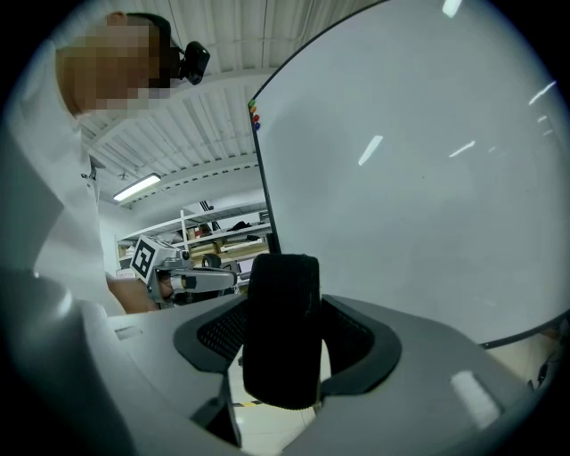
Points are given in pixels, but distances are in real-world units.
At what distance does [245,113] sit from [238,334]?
237.5 centimetres

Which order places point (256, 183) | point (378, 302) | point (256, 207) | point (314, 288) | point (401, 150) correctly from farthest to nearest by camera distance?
point (256, 183) → point (256, 207) → point (378, 302) → point (401, 150) → point (314, 288)

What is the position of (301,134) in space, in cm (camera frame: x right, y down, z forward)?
(4.0, -24.9, 31.4)

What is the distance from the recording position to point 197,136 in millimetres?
1690

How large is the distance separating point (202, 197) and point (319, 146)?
3306 millimetres

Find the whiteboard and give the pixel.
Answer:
(427, 178)

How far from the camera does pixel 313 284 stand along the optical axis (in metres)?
0.10

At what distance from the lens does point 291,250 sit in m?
0.37

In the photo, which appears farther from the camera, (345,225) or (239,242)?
(239,242)

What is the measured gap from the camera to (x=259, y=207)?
2626mm

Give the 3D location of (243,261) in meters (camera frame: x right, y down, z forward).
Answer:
(-0.651, 0.509, 1.963)

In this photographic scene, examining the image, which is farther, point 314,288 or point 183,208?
point 183,208

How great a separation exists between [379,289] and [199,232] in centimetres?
258.3

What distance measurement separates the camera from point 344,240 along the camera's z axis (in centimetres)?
26.7

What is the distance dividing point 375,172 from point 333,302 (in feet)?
0.78

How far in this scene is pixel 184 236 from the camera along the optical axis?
6.469 ft

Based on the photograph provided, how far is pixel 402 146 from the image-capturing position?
171 mm

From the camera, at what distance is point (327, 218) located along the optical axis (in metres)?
0.29
